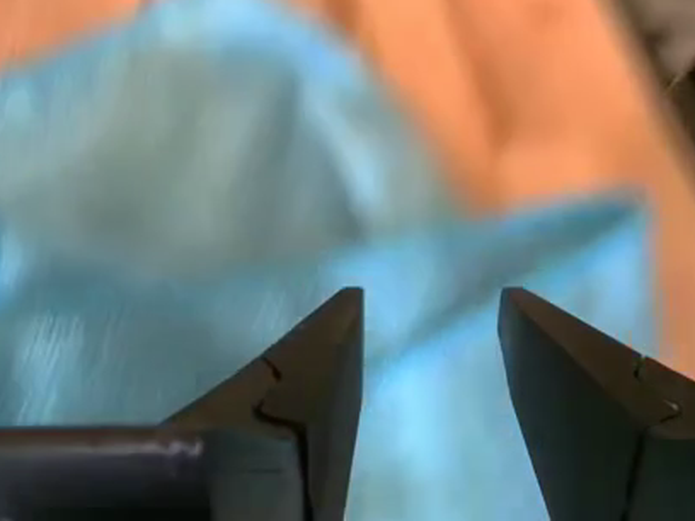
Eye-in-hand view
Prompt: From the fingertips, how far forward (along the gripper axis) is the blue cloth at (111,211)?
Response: 70 mm

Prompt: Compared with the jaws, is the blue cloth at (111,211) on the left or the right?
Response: left

